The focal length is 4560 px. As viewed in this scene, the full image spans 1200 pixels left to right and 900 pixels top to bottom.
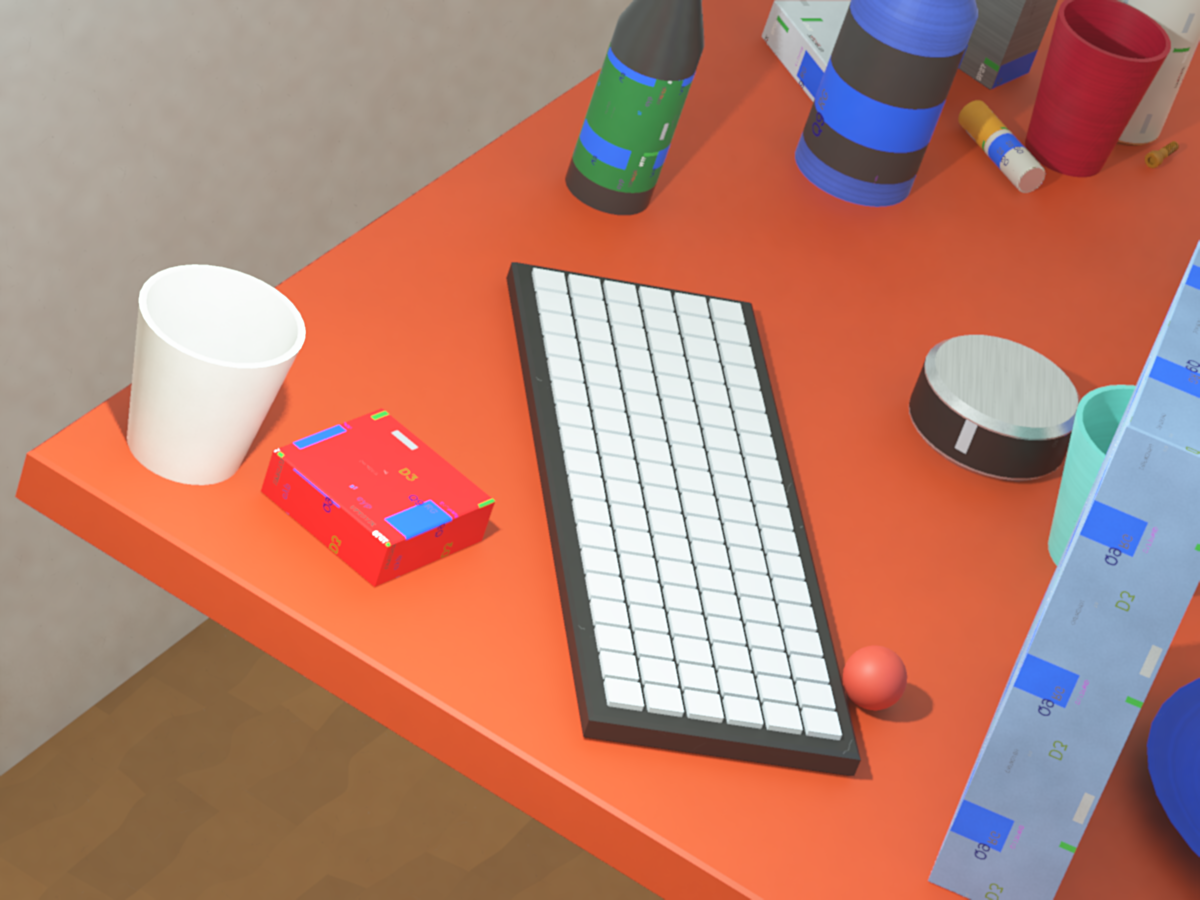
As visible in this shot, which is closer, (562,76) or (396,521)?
(396,521)

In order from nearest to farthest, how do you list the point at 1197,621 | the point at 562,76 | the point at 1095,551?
the point at 1095,551 < the point at 1197,621 < the point at 562,76

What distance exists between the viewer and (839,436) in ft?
7.574

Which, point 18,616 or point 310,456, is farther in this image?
point 18,616

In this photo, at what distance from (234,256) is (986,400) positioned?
3.191 ft

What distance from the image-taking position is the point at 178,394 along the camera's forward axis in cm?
208.6

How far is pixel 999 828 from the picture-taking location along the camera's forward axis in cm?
201.7

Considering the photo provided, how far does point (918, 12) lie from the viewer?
7.972 ft

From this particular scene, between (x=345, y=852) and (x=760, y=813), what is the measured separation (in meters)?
1.309

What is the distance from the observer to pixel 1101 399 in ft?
7.432

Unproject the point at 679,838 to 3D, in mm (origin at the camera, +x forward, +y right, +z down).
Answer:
(2018, 35, 172)

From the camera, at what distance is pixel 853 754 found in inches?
81.87

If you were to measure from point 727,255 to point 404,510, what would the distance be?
36.9 cm

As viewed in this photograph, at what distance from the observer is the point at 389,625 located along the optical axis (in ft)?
6.826

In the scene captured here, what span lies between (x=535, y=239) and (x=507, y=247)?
0.80 inches

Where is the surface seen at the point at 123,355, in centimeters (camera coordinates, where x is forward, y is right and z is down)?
(308.1, -32.2, -6.4)

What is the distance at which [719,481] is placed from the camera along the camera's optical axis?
221.6 cm
